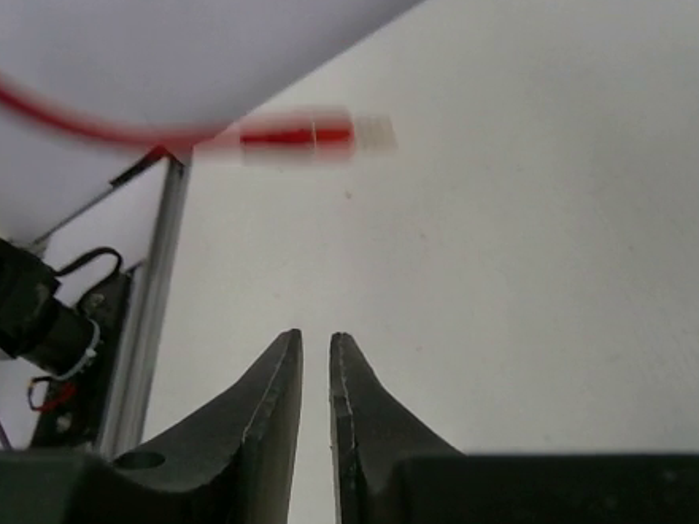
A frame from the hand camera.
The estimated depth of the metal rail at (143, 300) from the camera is 62.5 centimetres.
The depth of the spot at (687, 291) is 31.7 centimetres.
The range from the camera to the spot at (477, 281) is 39.8 centimetres.
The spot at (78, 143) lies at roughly 80.1 centimetres from the camera.
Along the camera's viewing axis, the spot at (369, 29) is 72.7 centimetres out.
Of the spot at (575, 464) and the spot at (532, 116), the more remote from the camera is the spot at (532, 116).
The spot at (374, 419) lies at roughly 9.3 centimetres from the camera.
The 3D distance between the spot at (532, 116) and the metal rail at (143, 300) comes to 40.7 centimetres.
